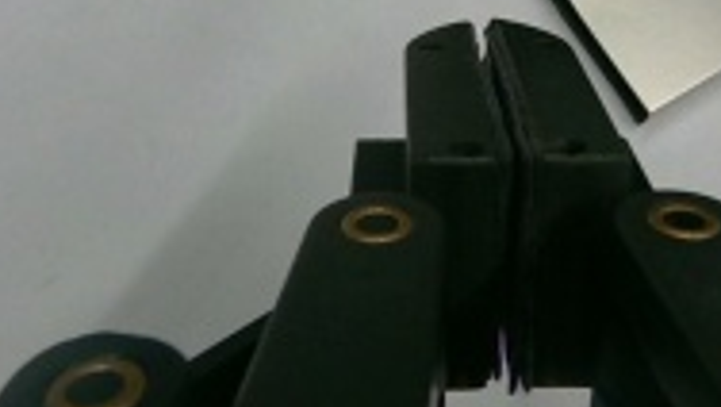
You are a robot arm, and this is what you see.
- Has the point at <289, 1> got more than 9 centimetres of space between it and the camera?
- Yes
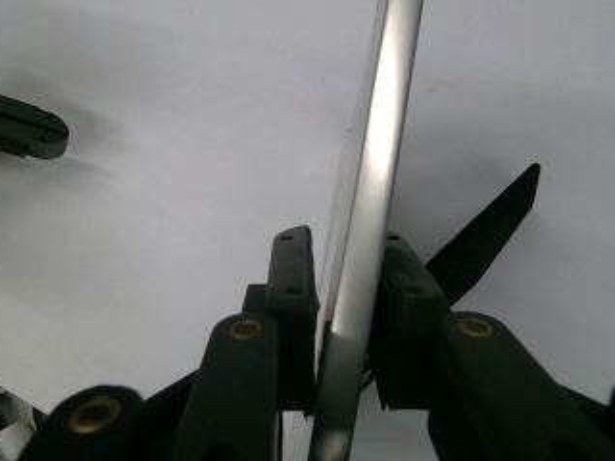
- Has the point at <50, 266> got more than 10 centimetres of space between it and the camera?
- Yes
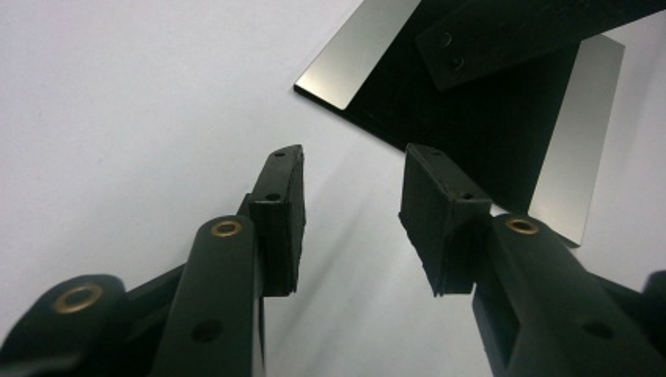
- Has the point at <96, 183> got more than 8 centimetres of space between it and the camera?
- Yes
